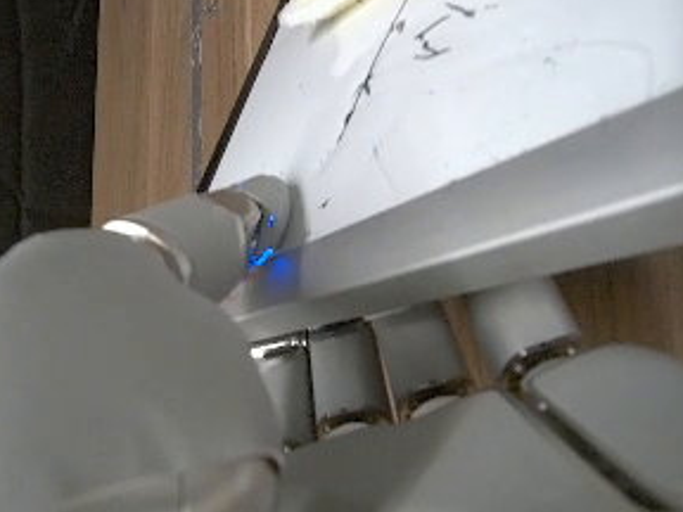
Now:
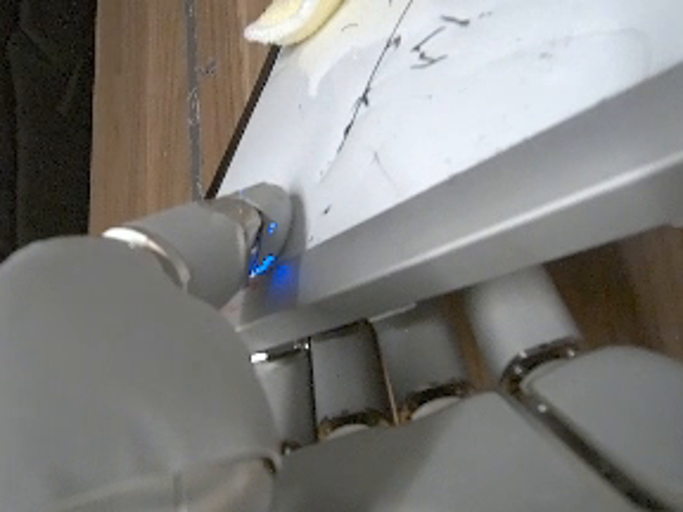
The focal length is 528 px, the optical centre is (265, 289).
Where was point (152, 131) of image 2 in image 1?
[156, 70]
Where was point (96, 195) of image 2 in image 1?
[100, 134]
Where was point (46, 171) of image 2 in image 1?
[51, 108]
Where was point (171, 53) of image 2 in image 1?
out of view
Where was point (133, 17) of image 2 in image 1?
out of view
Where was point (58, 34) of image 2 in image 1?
out of view
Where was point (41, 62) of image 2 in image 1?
out of view
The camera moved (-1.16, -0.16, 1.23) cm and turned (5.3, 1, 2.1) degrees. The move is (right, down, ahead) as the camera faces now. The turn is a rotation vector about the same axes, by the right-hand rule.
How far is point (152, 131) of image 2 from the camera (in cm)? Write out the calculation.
Match in image 1: (156, 70)
Lens distortion: small, but non-square pixels can throw off triangulation
Estimated depth ≈ 53.4 cm
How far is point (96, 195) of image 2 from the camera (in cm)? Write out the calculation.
Match in image 1: (100, 134)
Lens distortion: small, but non-square pixels can throw off triangulation
Estimated depth ≈ 65.5 cm
